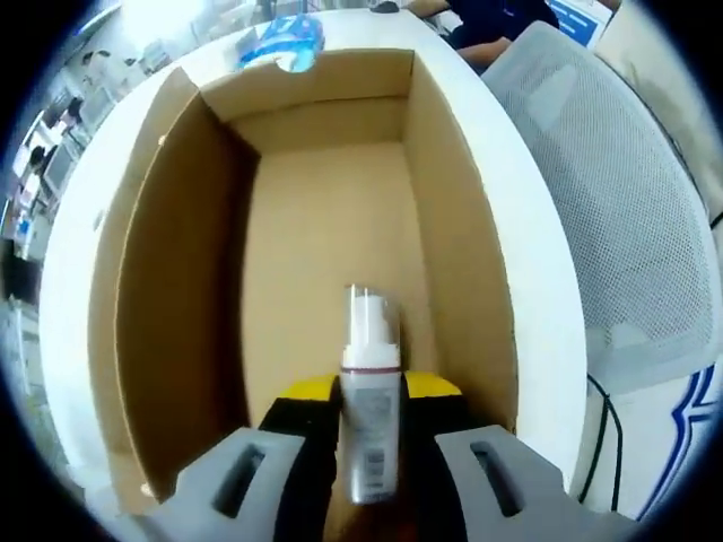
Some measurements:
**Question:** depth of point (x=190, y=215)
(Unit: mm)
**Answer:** 112

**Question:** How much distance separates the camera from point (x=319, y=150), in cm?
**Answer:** 18.3

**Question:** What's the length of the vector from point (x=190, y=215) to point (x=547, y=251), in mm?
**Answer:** 268

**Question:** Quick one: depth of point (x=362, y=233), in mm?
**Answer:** 162

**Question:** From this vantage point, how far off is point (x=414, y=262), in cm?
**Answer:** 15.8

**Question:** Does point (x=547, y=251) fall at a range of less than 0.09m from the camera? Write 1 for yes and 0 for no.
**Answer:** 0

